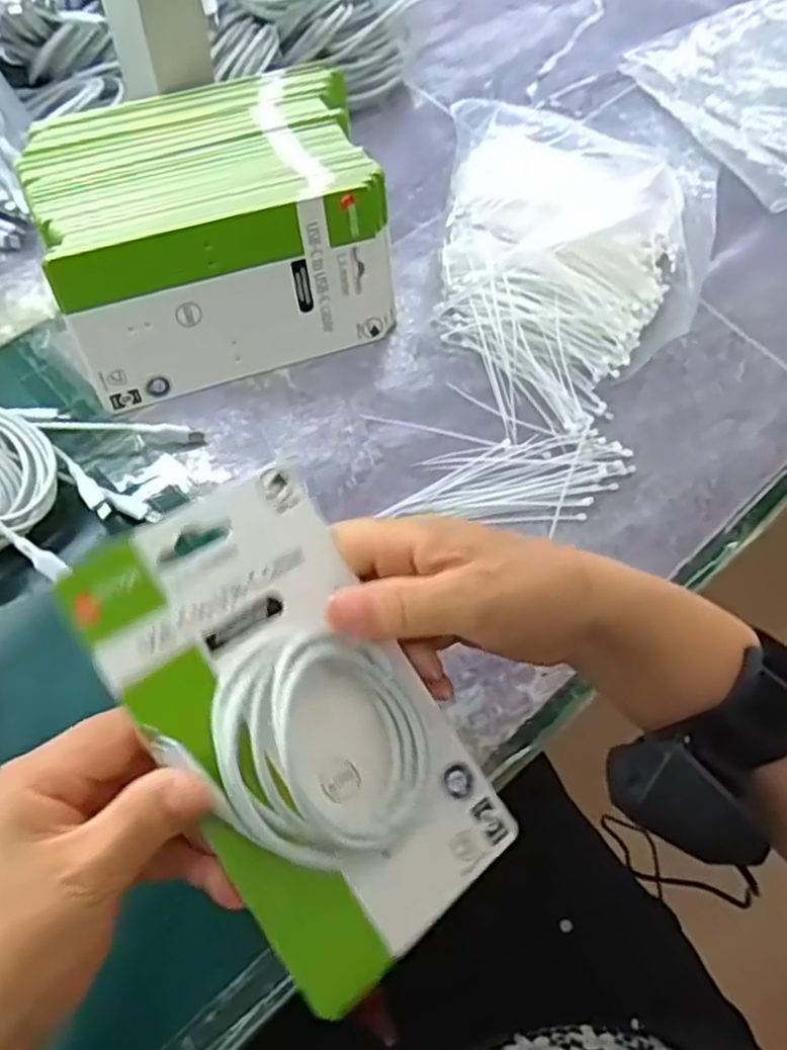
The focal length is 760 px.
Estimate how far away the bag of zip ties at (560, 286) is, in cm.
50.1
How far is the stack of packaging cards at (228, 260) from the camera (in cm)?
46.3
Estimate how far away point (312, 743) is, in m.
0.269
